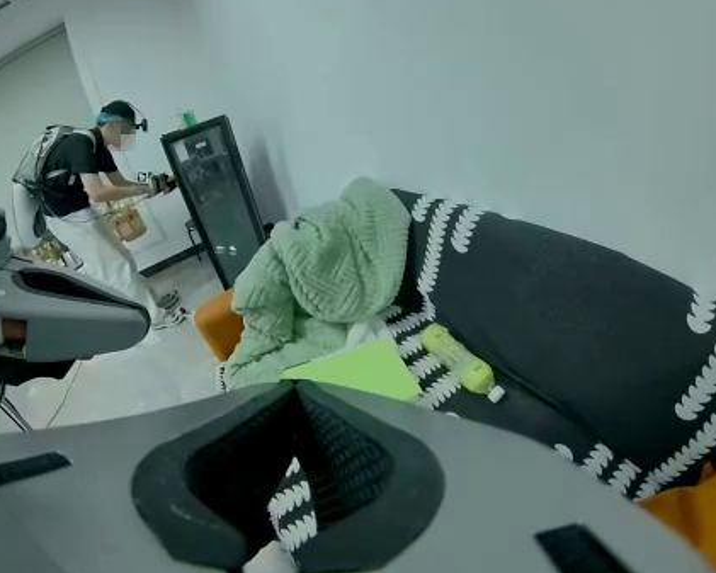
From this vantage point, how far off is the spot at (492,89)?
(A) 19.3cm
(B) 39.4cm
B
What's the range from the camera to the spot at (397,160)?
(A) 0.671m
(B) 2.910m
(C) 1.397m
A
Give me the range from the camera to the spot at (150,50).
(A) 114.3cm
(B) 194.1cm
A
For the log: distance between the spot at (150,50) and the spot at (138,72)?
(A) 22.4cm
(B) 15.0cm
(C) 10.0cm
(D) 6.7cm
A
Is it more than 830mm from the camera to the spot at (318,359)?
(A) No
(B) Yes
A
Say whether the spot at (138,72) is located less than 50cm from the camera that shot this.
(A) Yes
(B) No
B
